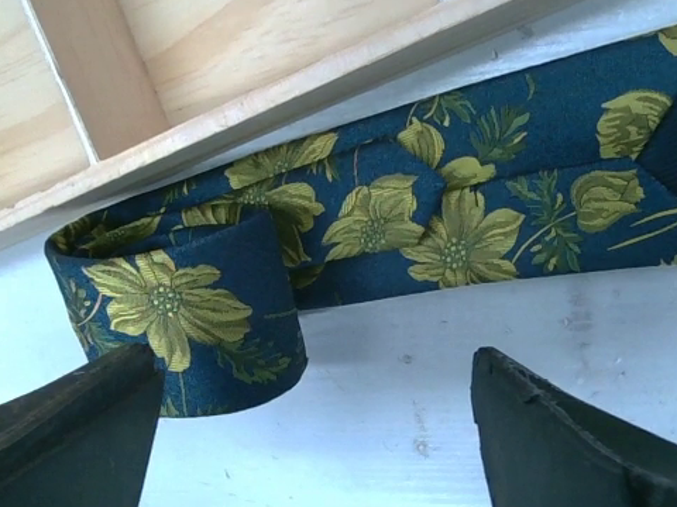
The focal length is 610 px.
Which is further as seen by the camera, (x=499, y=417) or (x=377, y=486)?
(x=377, y=486)

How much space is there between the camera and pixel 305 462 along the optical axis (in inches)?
9.64

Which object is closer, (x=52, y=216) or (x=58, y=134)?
(x=52, y=216)

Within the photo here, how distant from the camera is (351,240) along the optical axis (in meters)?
0.20

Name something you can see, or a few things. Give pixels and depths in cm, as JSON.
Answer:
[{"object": "wooden tray", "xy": [303, 100], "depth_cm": 17.4}, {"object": "small coil", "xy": [184, 316], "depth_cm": 16.2}]

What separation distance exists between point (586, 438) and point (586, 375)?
13.0 centimetres

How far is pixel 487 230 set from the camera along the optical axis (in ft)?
0.65

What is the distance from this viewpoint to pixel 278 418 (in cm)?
24.4

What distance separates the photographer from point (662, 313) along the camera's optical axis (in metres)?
0.19

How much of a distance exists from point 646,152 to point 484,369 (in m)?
0.09

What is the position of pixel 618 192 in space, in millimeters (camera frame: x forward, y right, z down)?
(180, 82, -18)

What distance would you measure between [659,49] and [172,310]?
15.2 centimetres

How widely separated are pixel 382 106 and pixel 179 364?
0.347 ft

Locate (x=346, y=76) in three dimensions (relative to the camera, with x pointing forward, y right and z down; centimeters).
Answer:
(16.1, 0.2, -4.6)

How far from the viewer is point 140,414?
13.1 centimetres

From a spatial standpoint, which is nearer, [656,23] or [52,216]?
[656,23]

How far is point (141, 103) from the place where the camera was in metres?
0.21

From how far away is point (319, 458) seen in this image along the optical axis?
24.2cm
